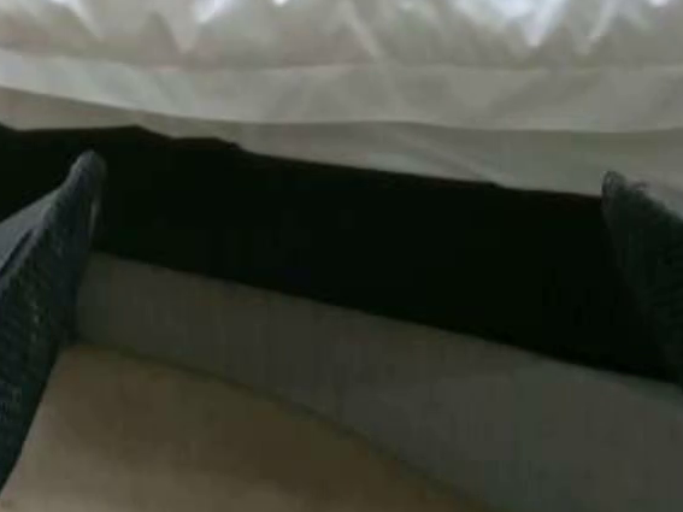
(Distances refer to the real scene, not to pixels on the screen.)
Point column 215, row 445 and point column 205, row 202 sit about 232 millimeters from each other.
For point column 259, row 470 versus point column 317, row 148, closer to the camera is point column 317, row 148.
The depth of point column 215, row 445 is 674 millimeters.
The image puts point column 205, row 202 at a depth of 558 millimeters.
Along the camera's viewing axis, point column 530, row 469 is 586 millimeters out.
